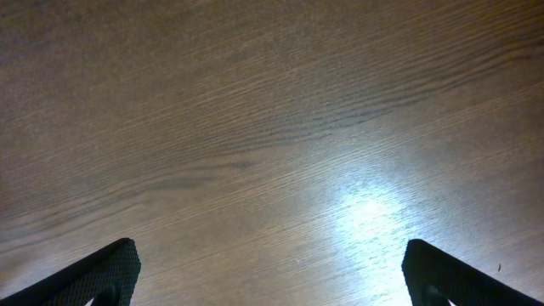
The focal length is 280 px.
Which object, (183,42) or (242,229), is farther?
(242,229)

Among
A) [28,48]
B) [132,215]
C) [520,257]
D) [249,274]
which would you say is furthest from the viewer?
[520,257]

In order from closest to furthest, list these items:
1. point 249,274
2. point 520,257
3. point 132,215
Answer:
point 132,215 < point 249,274 < point 520,257

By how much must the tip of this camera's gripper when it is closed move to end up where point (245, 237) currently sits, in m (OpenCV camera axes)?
(-0.024, 0.049, 0.176)

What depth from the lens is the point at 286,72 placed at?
0.754 ft

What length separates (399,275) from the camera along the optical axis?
303 millimetres

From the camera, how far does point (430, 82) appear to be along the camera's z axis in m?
0.244

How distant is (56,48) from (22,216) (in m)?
0.153

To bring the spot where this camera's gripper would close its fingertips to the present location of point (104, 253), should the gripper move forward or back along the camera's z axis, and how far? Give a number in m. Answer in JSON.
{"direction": "back", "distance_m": 0.017}

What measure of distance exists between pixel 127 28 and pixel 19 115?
113 mm

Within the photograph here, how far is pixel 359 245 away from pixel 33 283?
0.323 meters

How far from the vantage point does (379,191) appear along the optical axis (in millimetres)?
271

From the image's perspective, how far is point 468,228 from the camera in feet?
0.963

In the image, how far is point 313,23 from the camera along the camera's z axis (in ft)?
0.725

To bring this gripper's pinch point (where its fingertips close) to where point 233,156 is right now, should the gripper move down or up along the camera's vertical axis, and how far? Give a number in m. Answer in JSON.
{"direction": "up", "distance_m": 0.030}

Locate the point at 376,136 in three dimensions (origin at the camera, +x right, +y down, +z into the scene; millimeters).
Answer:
(99, -14, 254)

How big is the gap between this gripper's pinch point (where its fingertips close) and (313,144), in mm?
166

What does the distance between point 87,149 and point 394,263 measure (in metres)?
0.322

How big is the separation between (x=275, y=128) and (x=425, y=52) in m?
0.145

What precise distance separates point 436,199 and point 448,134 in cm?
6.8

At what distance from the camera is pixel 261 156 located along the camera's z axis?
249mm

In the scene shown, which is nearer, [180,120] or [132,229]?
[180,120]

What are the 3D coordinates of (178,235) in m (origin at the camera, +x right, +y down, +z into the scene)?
(-0.088, 0.080, 0.263)

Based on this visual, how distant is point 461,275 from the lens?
6.8 centimetres

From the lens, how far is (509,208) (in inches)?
11.47

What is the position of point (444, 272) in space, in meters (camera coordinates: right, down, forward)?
(0.047, 0.033, 0.074)
